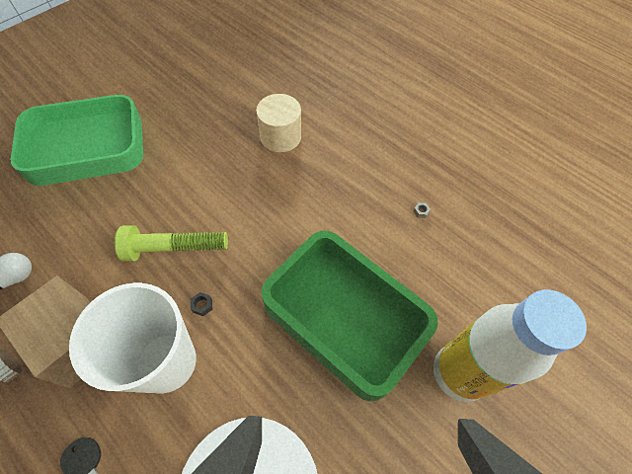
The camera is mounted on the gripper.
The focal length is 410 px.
* **lens-to-block at [46, 330] distance:** 28.3 centimeters
* **the key at [81, 457] depth (from camera):** 28.4 centimeters
* **nearer the camera, the bolt at [164, 242] or pixel [118, 434]:** pixel [118, 434]
